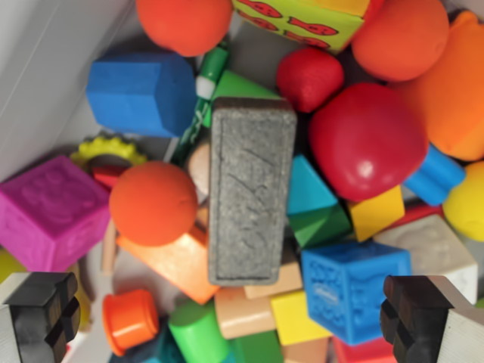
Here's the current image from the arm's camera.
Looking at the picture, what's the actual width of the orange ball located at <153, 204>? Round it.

Roughly 6 centimetres.

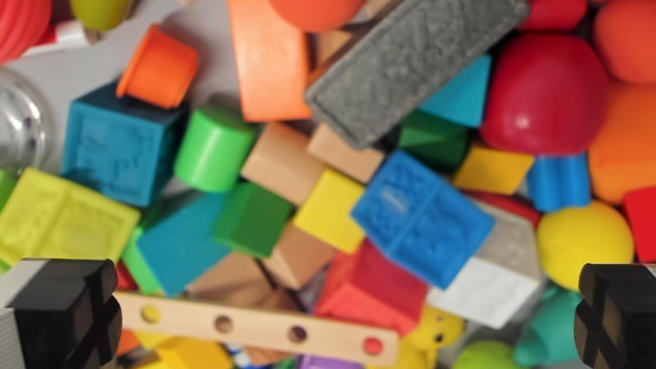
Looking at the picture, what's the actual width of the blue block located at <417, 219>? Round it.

Roughly 5 centimetres.

